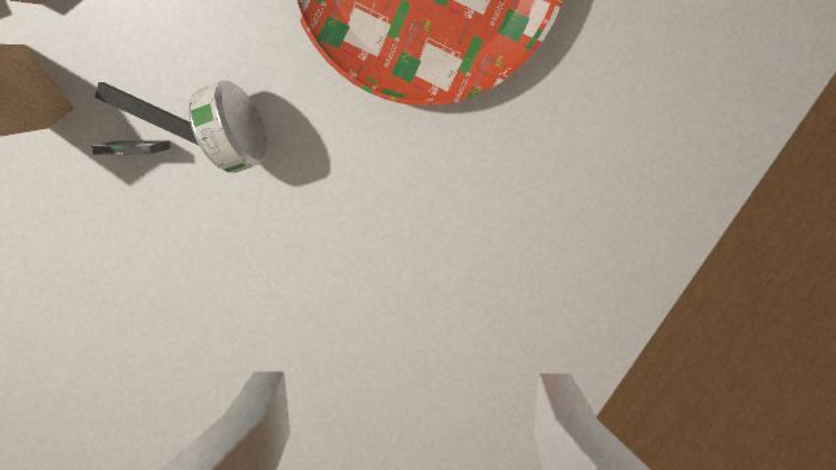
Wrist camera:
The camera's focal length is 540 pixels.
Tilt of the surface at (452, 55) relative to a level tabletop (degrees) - 1 deg
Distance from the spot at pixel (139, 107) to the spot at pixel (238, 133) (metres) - 0.146 meters
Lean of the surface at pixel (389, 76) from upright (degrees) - 60 deg
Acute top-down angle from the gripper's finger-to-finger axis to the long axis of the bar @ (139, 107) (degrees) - 25 deg
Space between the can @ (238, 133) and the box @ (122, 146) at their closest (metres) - 0.073 meters
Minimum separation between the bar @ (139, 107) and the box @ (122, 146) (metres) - 0.011 meters
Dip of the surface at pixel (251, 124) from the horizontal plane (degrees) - 90 deg
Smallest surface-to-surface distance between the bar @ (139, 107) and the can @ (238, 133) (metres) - 0.022 meters
